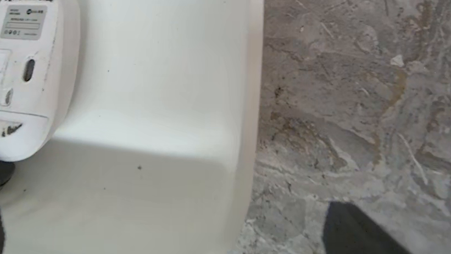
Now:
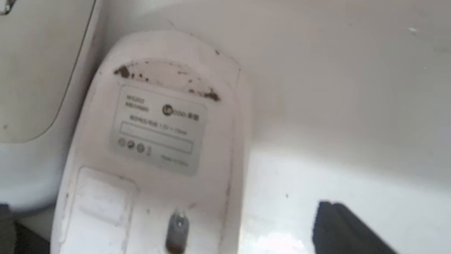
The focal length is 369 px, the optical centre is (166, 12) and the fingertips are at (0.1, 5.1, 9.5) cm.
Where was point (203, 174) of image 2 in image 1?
[43, 37]
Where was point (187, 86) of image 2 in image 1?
out of view
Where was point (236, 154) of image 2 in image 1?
[59, 24]
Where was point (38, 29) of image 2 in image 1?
out of view
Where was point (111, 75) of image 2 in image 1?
[4, 2]
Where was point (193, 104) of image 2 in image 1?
[41, 6]
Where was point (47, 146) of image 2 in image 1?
out of view
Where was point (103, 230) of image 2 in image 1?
out of view
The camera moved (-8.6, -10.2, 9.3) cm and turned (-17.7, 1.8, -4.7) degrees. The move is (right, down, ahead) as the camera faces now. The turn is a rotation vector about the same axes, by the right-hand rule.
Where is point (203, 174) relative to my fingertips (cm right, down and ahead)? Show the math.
Match in image 1: (43, 37)
Lens distortion: small
Without the rotation = (43, 37) rotated by (17.7, -1.8, 4.7) degrees = (29, -90)
Disparity in y = -90 - 174 = -264 px
Pixels from centre = -90 - 12 = -102 px
Depth = (focal length × move down - pixels from centre × move ahead) / disparity = (369 × (-10.2) - (-102) × 9.3) / (-264) = (-3763.8 - (-948.6)) / (-264) = -2815.2 / (-264) = 10.7 cm
Right of the camera ≈ 1.1 cm
Down from the camera ≈ 4.3 cm
From the fingertips = (right, down, depth) - fingertips = (1.1, 4.3, 10.7) - (0.1, 5.1, 9.5) = (1.0, -0.8, 1.2) cm
Between the fingers? maybe
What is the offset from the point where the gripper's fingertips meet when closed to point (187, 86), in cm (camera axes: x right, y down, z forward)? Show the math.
Match in image 1: out of view, so can't triangulate
Depth ≈ 11.2 cm
Right of the camera ≈ 0.6 cm
Down from the camera ≈ 2.1 cm
From the fingertips = (right, down, depth) - fingertips = (0.6, 2.1, 11.2) - (0.1, 5.1, 9.5) = (0.5, -3.0, 1.7) cm
Between the fingers? no
